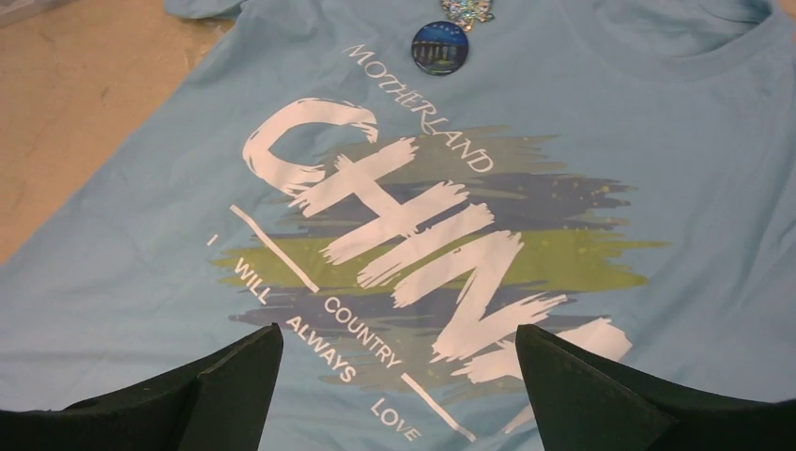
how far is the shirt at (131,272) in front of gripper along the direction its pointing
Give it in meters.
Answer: 0.136 m or so.
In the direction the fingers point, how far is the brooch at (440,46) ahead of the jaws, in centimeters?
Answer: Around 24.4 cm to go.
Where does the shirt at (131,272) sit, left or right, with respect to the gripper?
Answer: That's left.
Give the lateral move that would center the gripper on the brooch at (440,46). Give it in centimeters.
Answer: 3.3 cm to the right to line up with the brooch at (440,46).
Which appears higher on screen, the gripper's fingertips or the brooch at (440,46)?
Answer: The brooch at (440,46) is higher in the image.
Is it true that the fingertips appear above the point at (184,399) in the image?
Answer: Yes.
